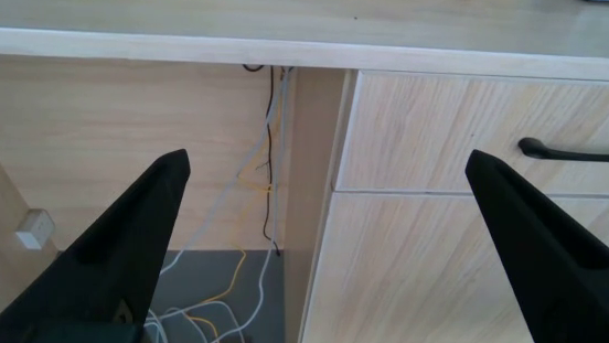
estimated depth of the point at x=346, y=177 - 312 millimeters
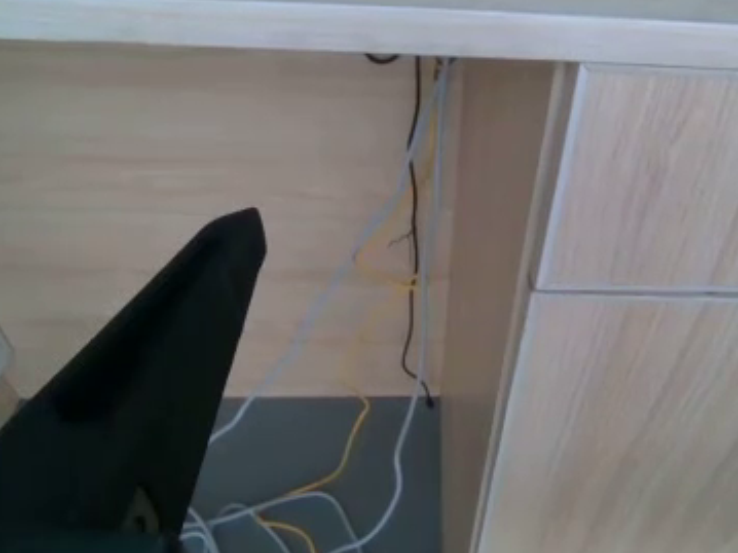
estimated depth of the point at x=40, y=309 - 1128 millimeters
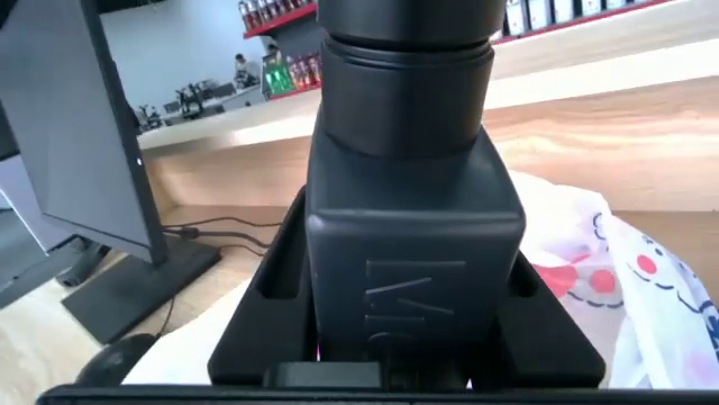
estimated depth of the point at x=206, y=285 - 540 millimeters
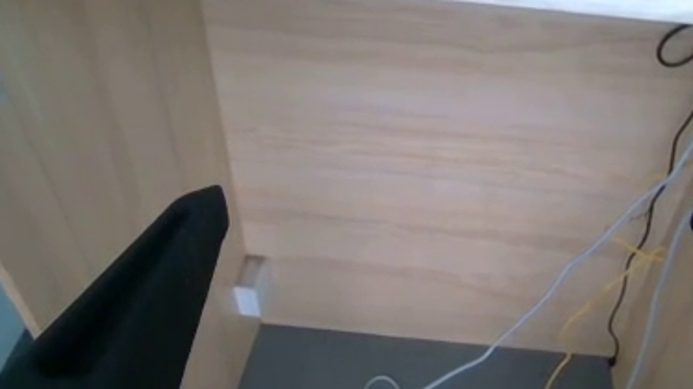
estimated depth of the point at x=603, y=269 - 1039 millimeters
